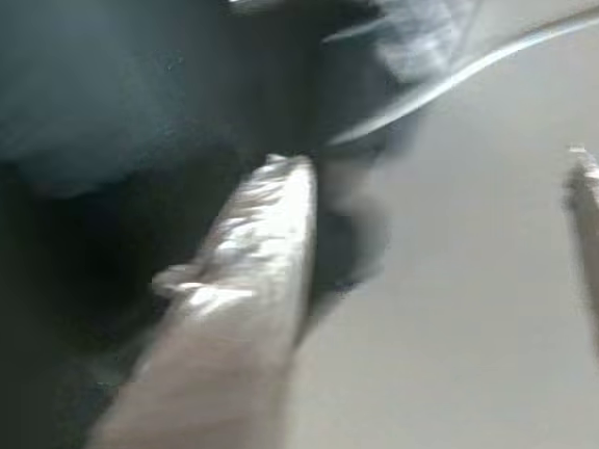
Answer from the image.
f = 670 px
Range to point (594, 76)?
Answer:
429 millimeters
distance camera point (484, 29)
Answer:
482 millimeters
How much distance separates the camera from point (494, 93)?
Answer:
469 millimeters
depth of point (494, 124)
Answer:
464 millimeters
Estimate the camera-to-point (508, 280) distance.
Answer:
436 millimeters
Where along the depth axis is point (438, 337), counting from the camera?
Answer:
456 millimeters
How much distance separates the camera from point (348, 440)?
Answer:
481 millimeters
